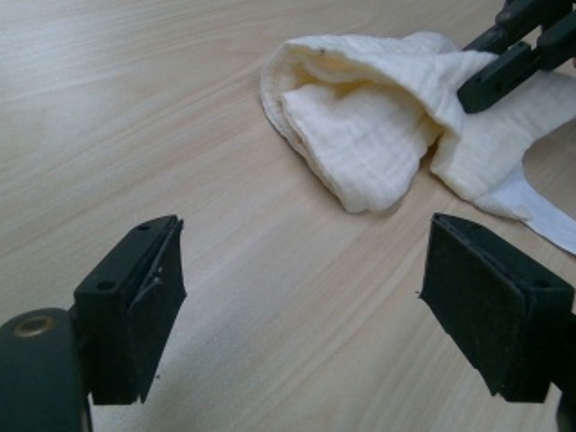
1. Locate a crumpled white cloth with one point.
(371, 135)
